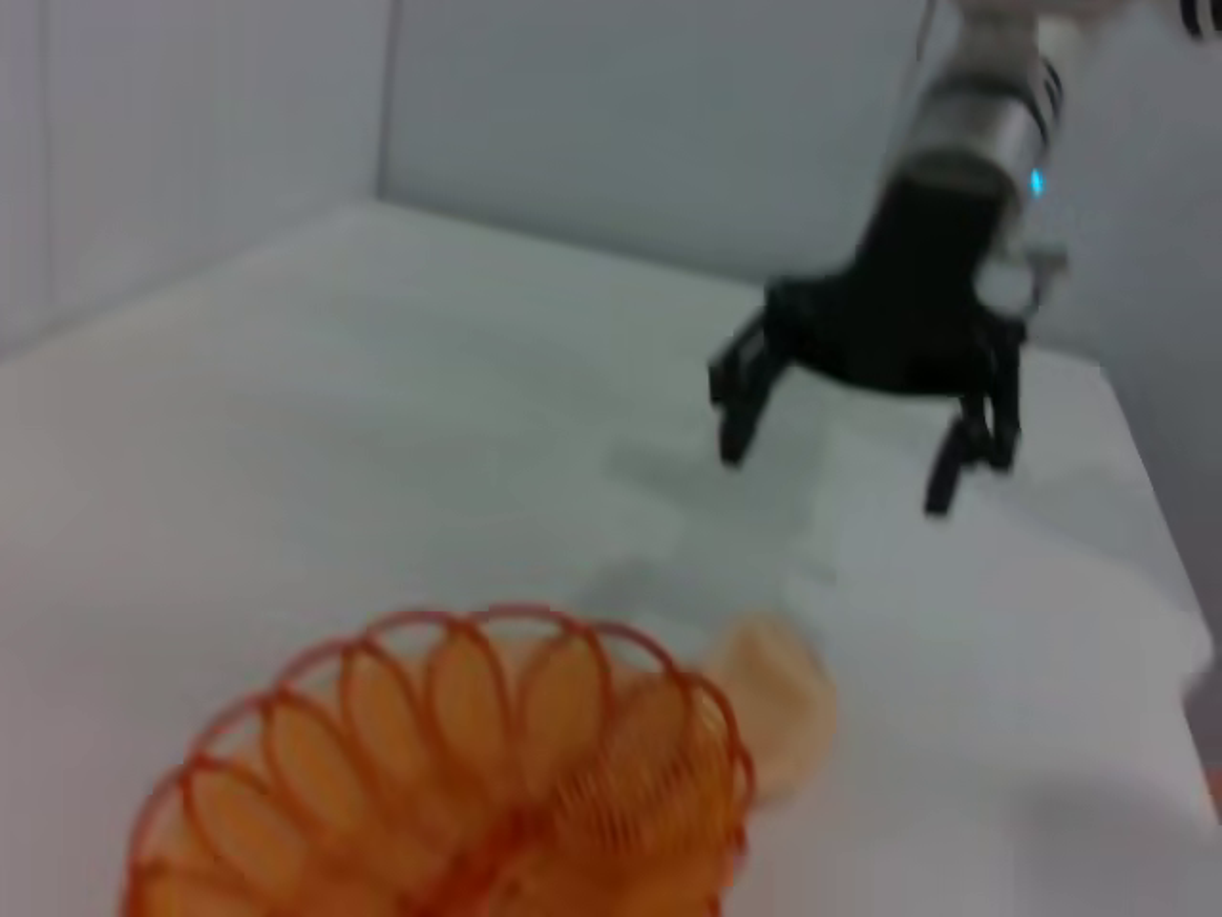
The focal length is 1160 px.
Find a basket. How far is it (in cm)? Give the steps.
Pixel: (461, 784)
Edge pixels: (184, 761), (751, 761)
Size in pixels = 751 - 184 = 567 px
Real size ≈ 15.7 cm
Distance = focal length * real size / size in pixels = 1160 * 15.7 / 567 = 32.1 cm
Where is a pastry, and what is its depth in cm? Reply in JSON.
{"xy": [774, 690], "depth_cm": 42.4}
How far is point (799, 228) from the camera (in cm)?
89.0
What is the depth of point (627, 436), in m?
0.621
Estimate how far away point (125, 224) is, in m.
0.646
